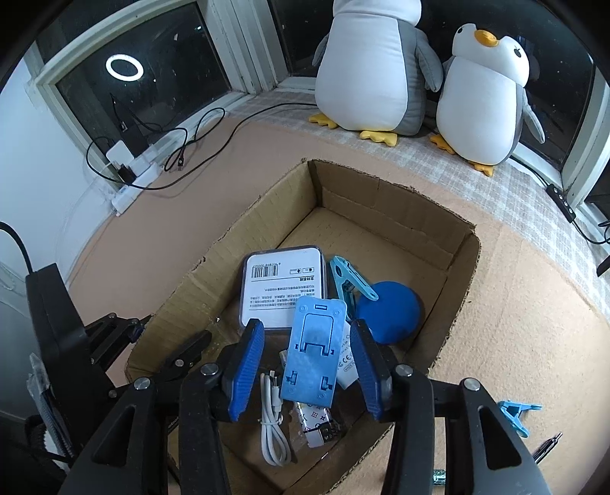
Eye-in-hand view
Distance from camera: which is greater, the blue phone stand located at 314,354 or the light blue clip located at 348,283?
the light blue clip
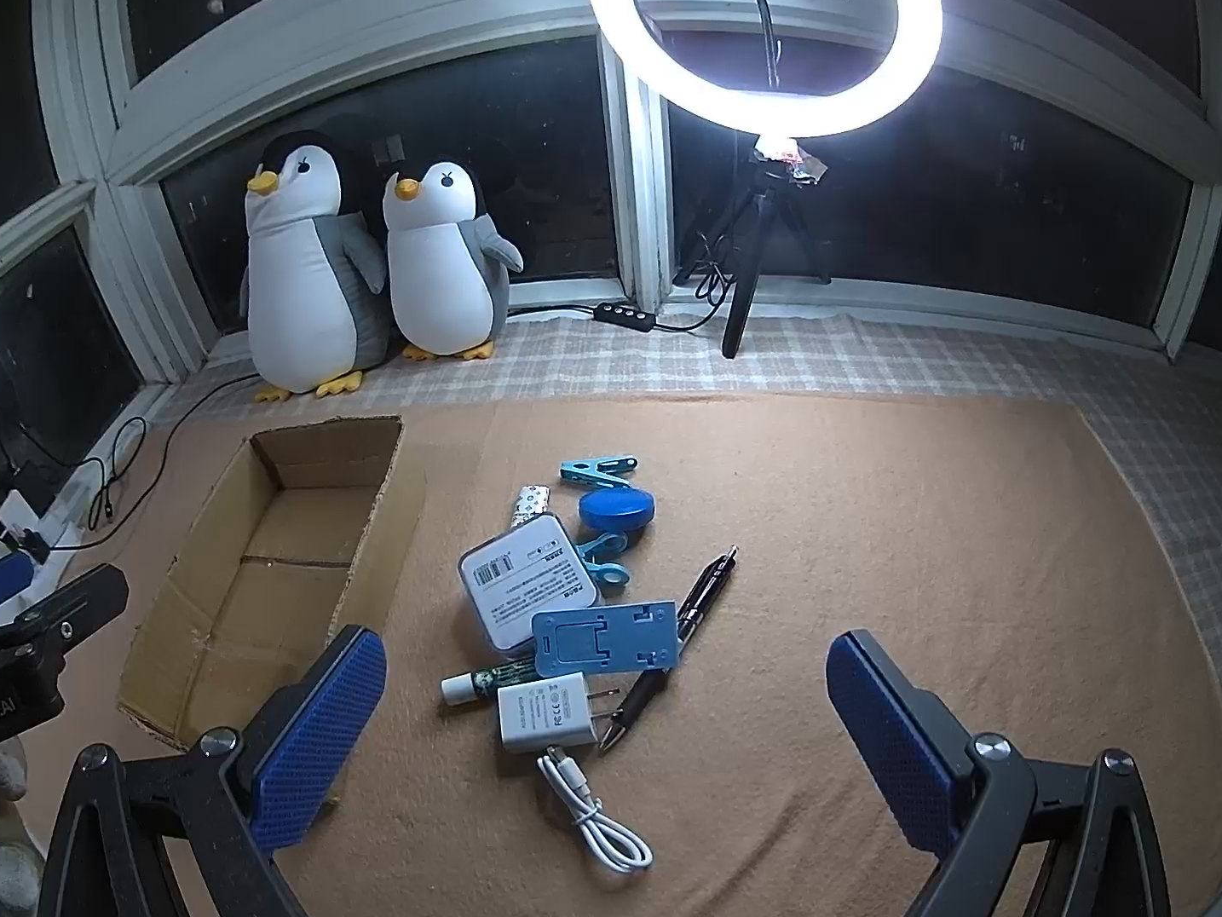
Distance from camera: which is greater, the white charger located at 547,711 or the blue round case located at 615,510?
the blue round case
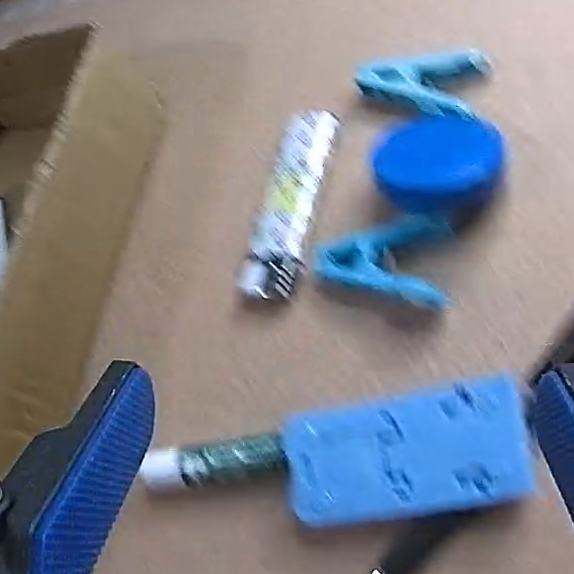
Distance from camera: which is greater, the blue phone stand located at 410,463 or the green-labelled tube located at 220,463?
the green-labelled tube
